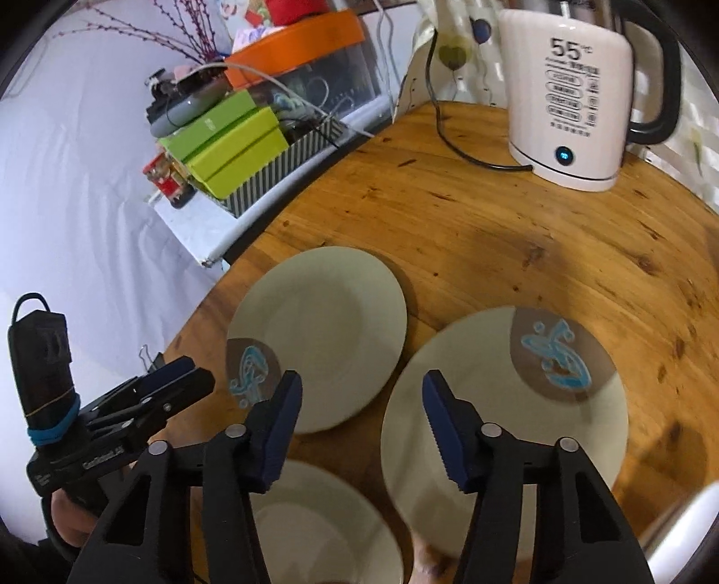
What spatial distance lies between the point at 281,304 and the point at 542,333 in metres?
0.197

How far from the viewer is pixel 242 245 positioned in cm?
38.9

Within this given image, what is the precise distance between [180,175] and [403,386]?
633mm

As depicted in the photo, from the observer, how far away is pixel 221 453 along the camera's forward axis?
2.49 inches

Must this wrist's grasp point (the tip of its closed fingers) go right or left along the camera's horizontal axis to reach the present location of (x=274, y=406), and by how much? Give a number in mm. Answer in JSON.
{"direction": "left", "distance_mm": 31}

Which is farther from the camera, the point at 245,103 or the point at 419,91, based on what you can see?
the point at 419,91

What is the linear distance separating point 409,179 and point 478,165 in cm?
8.0

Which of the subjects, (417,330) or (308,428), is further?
(417,330)

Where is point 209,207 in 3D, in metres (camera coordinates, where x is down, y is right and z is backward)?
(-0.179, -0.273, -0.430)

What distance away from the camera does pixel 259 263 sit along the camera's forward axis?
0.283 m

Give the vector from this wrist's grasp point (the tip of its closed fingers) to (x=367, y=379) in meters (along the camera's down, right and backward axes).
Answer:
(0.009, 0.004, -0.036)

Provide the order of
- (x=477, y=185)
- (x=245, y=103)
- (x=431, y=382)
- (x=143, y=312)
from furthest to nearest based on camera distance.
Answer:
(x=143, y=312)
(x=245, y=103)
(x=477, y=185)
(x=431, y=382)

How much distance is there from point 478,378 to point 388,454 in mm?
68

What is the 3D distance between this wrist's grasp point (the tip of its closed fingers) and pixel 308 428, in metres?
0.060

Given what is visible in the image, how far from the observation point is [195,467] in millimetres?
60

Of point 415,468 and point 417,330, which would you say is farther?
point 417,330

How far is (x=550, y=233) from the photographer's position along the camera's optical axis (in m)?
0.187

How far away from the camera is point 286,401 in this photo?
95mm

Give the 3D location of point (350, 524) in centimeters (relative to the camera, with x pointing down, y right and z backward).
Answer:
(13.0, -0.5, -12.6)

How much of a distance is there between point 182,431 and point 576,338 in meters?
0.333

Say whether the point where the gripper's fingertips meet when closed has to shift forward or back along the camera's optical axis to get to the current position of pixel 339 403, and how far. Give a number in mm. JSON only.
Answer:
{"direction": "forward", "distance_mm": 34}

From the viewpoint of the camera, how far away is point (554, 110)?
150 mm

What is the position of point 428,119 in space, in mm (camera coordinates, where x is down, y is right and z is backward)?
(-283, 106, -342)

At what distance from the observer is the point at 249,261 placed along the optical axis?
0.959 ft

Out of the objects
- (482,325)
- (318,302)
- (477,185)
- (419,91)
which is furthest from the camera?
(419,91)

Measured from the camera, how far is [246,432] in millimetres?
73

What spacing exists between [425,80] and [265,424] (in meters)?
0.432
